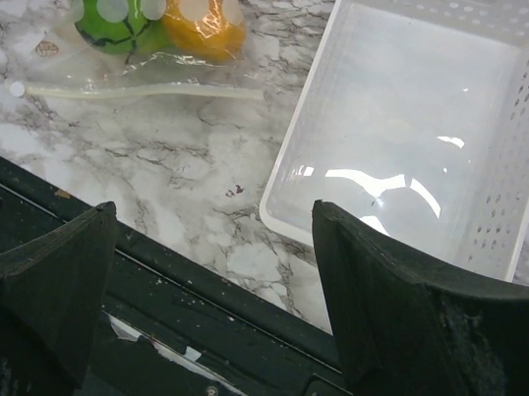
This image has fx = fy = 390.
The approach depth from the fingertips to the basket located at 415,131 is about 8.3 inches.
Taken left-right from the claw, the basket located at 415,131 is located 8.1 inches to the right.
